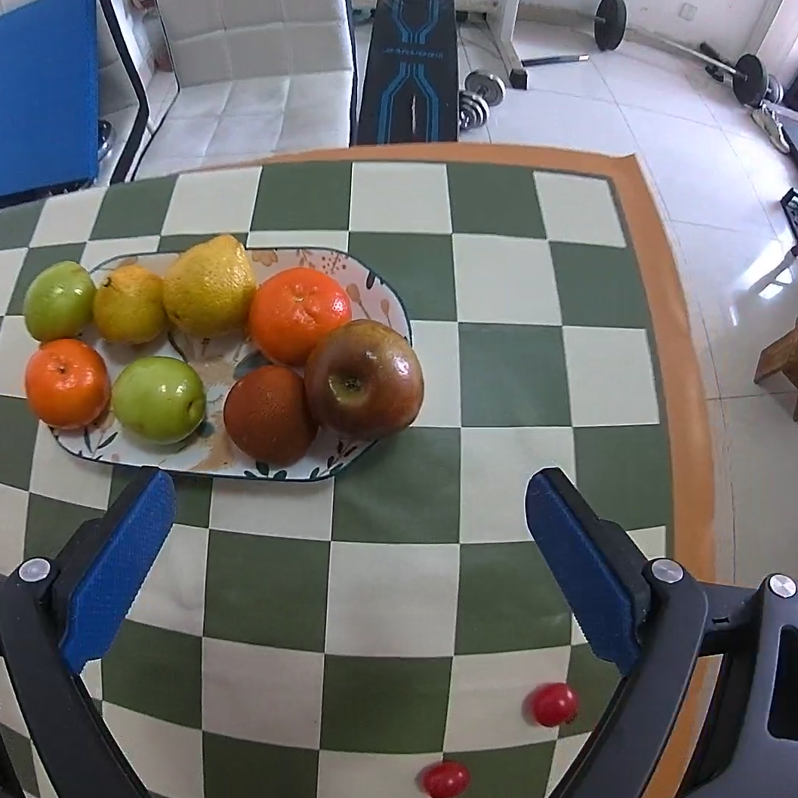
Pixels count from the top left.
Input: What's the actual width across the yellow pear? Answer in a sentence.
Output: For the yellow pear, the width is 0.061 metres.
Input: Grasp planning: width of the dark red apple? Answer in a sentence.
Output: The breadth of the dark red apple is about 0.059 metres.
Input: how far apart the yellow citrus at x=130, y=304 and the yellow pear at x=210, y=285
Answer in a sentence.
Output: The distance from the yellow citrus to the yellow pear is 0.059 metres.
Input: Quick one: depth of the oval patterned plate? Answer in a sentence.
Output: The distance between the lens and the oval patterned plate is 0.272 metres.
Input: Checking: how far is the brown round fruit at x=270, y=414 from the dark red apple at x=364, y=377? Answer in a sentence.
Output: In the real scene, the brown round fruit and the dark red apple are separated by 0.057 metres, point to point.
